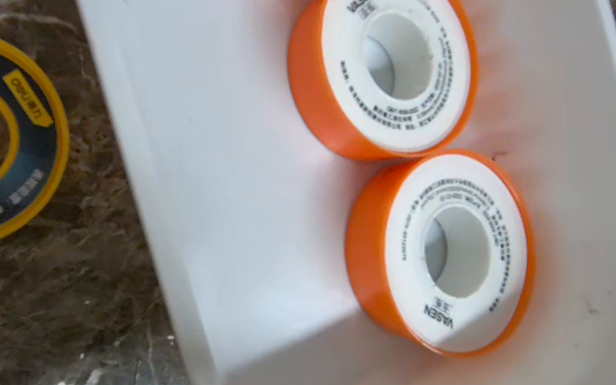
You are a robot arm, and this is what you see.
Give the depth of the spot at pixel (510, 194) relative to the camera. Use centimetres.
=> Around 19.9 cm.
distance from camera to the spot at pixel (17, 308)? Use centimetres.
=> 13.7 cm from the camera.
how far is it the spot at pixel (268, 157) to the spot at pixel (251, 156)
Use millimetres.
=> Somewhere around 7 mm.
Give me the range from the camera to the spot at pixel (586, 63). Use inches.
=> Depth: 6.9 in.
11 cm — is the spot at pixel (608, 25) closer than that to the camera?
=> no
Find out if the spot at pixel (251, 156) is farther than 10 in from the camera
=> no
